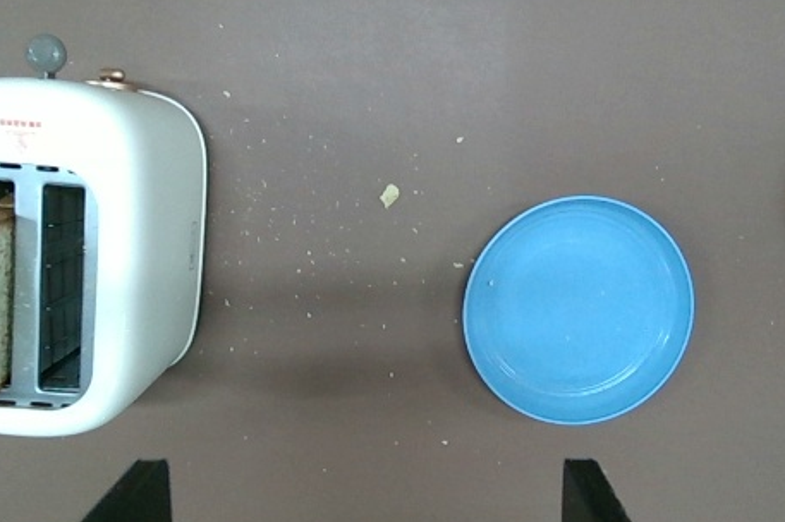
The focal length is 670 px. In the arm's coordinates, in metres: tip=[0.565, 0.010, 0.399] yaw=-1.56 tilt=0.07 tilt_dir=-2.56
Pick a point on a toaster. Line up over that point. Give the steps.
Toaster: pixel (62, 260)
Where the gripper would land: (382, 227)
Offset right in the picture ≈ -0.209 m
Offset up in the picture ≈ 0.003 m
Picture right, in the arm's axes = (cos(yaw), sin(yaw)) = (cos(-1.56), sin(-1.56)) = (0.011, -1.000)
Picture up, in the arm's axes = (-sin(yaw), cos(yaw)) = (1.000, 0.011)
Move = offset right × picture right + offset up × picture up = -0.209 × (0.011, -1.000) + 0.003 × (1.000, 0.011) = (0.001, 0.209) m
Target = tip + move = (0.565, 0.010) + (0.001, 0.209) = (0.566, 0.219) m
Length of the move = √(0.001² + 0.209²) = 0.209 m
Already lined up (within 0.02 m)? 0.209 ≥ 0.02, so no
